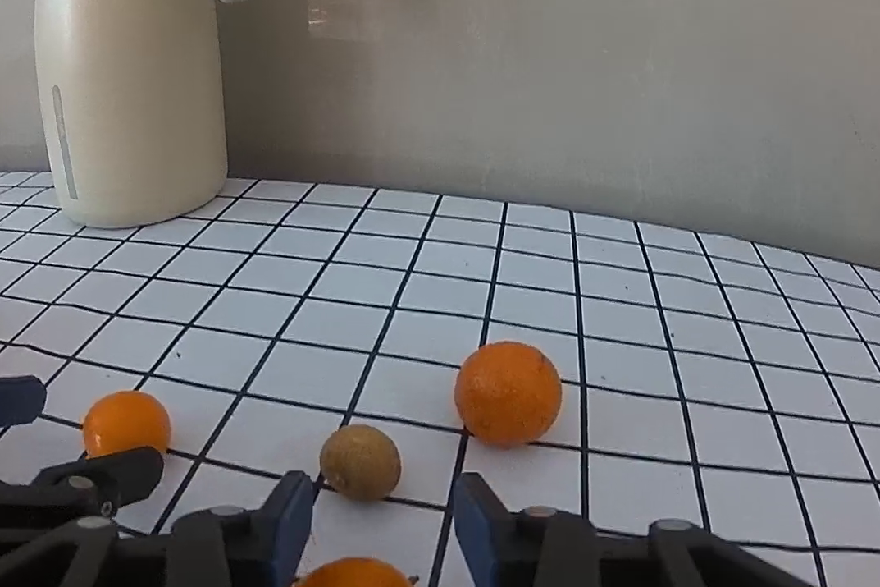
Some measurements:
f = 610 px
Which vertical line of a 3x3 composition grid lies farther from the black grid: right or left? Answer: left
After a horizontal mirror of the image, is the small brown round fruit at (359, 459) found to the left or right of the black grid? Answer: right
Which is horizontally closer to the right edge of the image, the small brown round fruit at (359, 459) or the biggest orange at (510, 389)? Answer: the biggest orange
